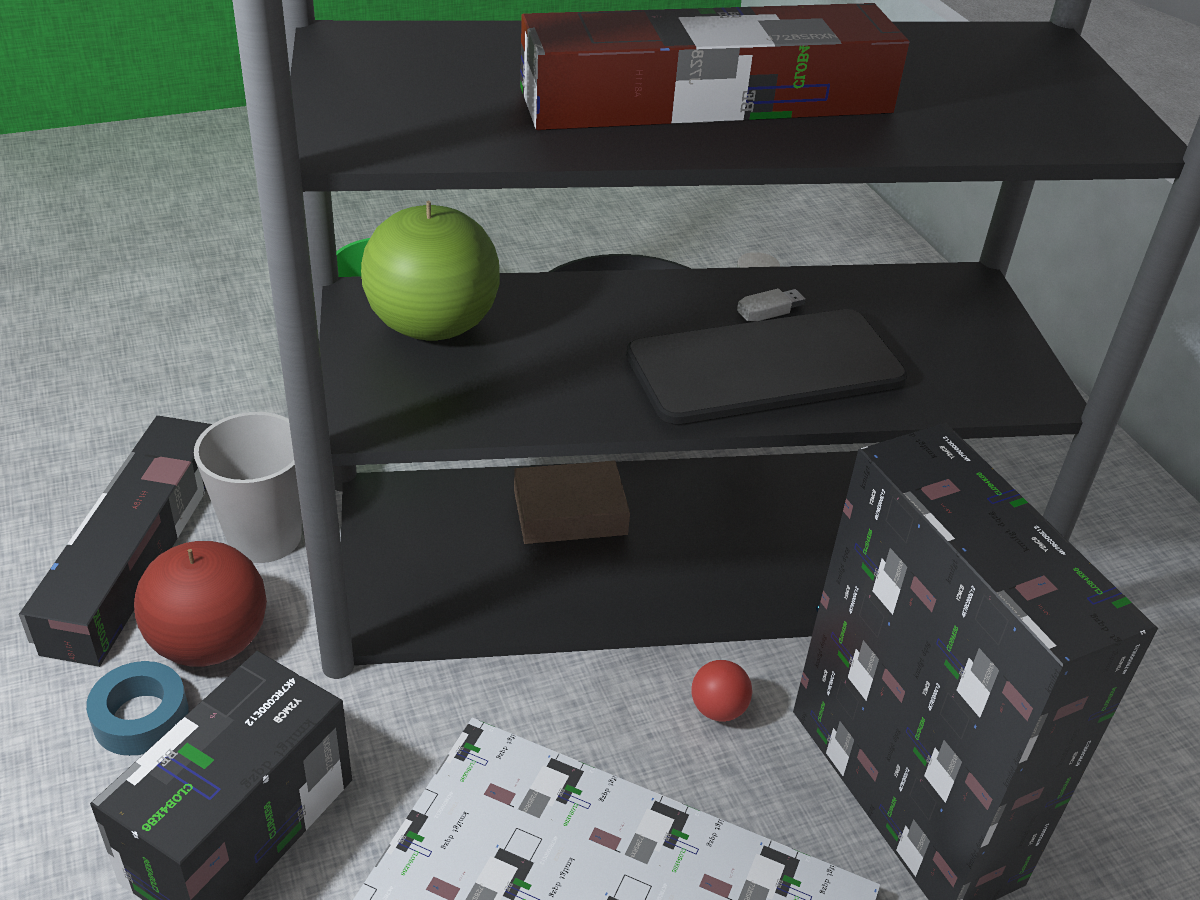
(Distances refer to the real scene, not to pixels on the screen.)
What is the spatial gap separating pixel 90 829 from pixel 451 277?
36.2 centimetres

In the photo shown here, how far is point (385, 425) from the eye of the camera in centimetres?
70.5

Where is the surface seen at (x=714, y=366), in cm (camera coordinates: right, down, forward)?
(6.7, -4.9, 74.8)

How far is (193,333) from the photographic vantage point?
1.05m

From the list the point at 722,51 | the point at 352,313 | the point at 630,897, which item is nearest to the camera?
the point at 722,51

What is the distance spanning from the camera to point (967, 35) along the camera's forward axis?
73.5cm

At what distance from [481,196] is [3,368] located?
459mm

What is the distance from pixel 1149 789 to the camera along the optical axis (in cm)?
76.3

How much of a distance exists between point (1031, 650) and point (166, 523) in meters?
0.56

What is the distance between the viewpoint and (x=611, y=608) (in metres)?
0.84

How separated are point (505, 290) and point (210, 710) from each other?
12.15 inches

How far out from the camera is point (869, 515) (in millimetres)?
656

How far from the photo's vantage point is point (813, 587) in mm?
860

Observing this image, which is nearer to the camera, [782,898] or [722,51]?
[722,51]

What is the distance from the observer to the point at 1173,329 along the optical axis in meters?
0.96

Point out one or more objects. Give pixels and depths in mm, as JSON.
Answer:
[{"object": "box", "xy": [961, 664], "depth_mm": 615}]

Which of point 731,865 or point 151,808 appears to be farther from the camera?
point 731,865

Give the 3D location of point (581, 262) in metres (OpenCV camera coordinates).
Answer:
(-0.015, -0.157, 1.075)
